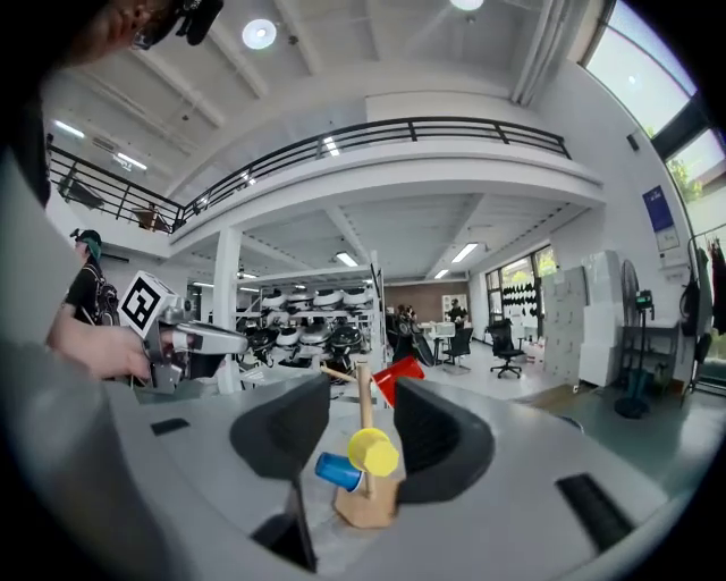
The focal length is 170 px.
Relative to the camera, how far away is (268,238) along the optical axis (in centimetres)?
305.8

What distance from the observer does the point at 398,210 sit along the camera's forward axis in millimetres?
2411

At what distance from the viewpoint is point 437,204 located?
7.327 feet

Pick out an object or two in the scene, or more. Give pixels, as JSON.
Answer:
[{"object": "tree", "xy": [365, 505]}]

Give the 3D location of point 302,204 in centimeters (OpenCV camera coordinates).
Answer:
(-73.2, -98.7, 174.2)

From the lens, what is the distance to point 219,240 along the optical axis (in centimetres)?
197.7

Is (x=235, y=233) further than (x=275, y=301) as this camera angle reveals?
Yes

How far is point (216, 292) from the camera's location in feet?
6.299

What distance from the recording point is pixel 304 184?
5.572ft

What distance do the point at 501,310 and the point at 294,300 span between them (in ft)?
17.044

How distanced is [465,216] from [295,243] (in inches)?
125.97

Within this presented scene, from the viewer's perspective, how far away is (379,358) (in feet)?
4.909

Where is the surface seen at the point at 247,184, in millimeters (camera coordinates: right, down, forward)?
(-1988, -1796, 2227)

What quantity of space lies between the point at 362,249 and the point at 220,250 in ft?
8.632

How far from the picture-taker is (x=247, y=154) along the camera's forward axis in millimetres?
1929

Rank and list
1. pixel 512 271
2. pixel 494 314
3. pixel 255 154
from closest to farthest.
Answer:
1. pixel 255 154
2. pixel 512 271
3. pixel 494 314

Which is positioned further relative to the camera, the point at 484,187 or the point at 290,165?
the point at 290,165

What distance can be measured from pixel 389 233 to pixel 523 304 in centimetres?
375.0
